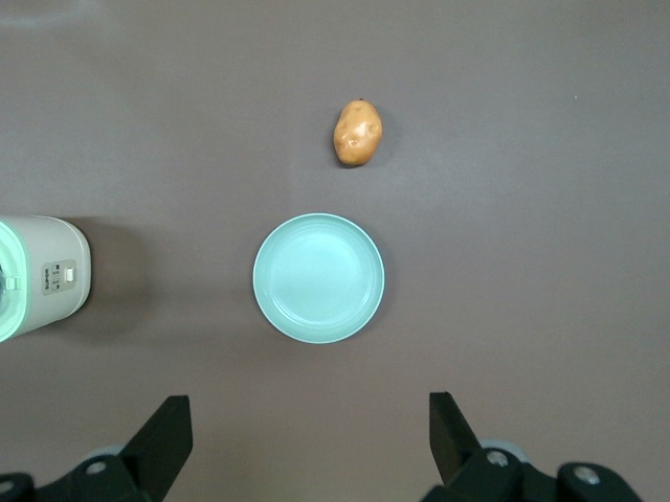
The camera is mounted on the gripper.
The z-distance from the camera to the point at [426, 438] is 65.0 centimeters.
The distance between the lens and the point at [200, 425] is 65.4 centimeters.
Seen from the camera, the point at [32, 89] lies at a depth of 61.7 centimeters.
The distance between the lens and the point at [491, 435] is 64.9 centimeters.
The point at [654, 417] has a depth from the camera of 64.2 centimeters.
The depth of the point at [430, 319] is 63.5 centimeters.
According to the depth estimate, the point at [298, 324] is 62.5 centimeters from the camera.
